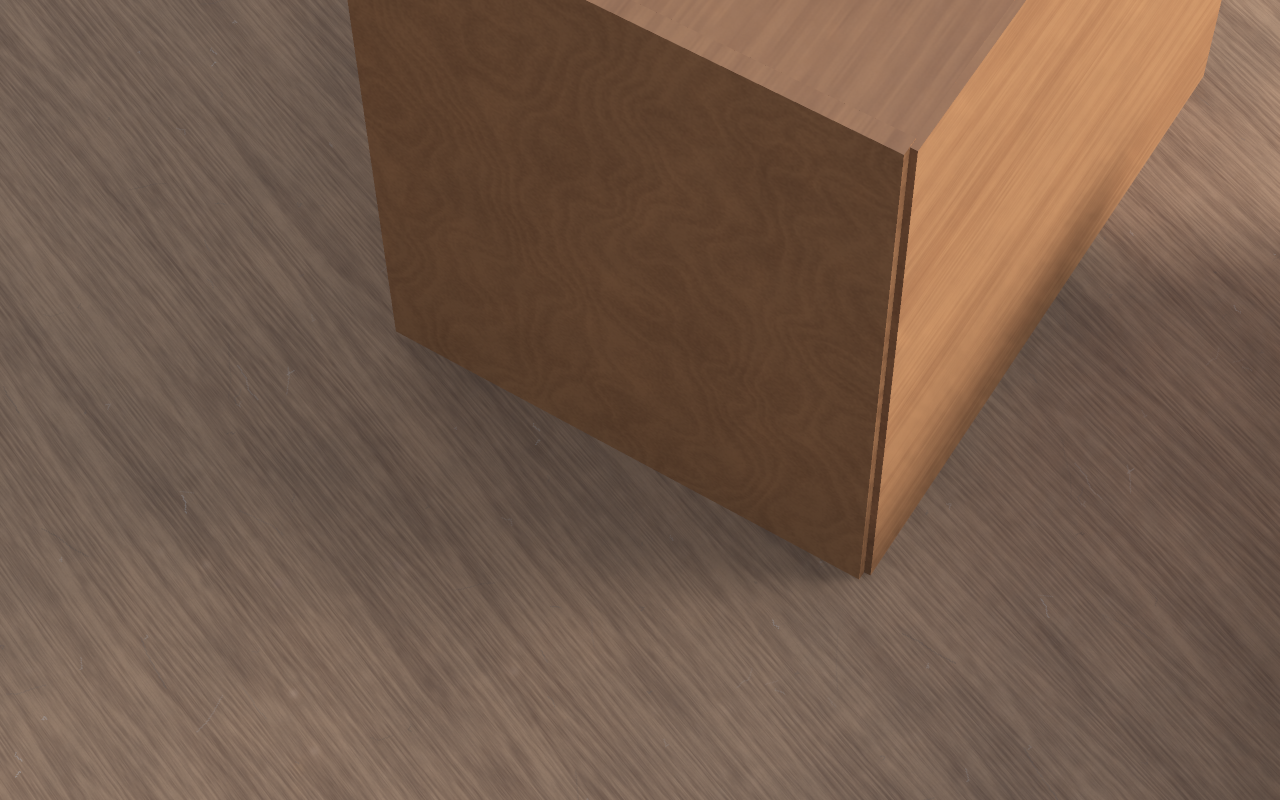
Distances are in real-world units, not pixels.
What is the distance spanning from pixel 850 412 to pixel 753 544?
14.7cm

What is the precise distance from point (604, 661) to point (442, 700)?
78mm

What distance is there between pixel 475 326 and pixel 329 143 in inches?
6.80

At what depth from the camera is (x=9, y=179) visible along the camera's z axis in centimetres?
156.3

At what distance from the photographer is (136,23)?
1617 mm

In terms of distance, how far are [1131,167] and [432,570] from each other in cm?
41.2

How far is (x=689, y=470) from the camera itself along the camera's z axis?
4.746 feet

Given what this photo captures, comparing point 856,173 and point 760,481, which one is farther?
point 760,481

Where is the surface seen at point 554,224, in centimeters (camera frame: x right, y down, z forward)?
(-3.8, -7.8, 133.8)

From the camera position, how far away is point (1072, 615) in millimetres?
1423

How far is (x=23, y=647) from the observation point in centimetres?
142.0

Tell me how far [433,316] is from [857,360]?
0.902ft

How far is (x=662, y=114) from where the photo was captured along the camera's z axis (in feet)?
4.002

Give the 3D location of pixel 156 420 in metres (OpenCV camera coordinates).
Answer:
(-0.238, 0.010, 1.485)

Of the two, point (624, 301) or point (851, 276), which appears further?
point (624, 301)

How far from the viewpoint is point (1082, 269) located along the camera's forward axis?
1526 mm

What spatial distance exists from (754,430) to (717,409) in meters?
0.020

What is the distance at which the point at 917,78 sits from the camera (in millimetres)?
1166

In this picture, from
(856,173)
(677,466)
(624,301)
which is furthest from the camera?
(677,466)

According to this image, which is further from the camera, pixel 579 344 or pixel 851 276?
pixel 579 344

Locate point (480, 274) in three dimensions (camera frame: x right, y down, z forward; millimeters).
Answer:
(-75, -59, 1414)

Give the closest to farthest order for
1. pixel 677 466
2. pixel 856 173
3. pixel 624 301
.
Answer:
pixel 856 173 → pixel 624 301 → pixel 677 466

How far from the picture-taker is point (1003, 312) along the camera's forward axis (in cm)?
142.3
